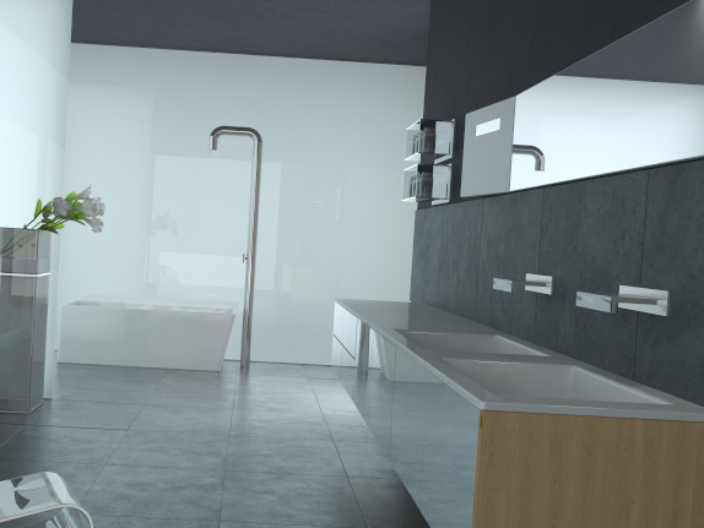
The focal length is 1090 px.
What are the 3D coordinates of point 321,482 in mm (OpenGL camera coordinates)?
(-193, -1390, -6902)

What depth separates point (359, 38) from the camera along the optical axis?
39.4ft

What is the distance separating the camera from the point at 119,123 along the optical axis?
43.3ft

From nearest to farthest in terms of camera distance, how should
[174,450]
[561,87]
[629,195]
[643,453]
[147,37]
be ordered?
[643,453] < [629,195] < [561,87] < [174,450] < [147,37]

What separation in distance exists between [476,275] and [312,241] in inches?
263

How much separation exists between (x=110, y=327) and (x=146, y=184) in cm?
206

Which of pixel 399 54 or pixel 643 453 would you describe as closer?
pixel 643 453

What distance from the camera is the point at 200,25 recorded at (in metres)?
11.7

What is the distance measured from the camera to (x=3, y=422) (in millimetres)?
8200

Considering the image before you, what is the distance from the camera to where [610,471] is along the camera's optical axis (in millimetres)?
3246

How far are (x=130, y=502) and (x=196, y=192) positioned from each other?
7.63 meters

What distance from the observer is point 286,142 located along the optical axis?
13377mm

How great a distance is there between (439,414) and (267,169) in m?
9.76

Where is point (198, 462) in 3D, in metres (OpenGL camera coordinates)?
(-1.03, -1.33, -7.23)

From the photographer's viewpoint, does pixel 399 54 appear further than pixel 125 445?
Yes

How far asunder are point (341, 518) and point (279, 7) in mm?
6094

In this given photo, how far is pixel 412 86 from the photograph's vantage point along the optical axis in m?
13.5

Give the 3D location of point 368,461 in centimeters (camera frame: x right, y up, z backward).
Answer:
(11, -140, -768)

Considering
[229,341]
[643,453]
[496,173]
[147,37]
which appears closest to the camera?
[643,453]

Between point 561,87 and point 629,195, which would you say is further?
point 561,87

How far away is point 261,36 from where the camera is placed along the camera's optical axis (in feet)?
39.8

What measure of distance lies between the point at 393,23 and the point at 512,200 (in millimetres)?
5476

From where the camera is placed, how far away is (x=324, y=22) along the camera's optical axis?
11233mm
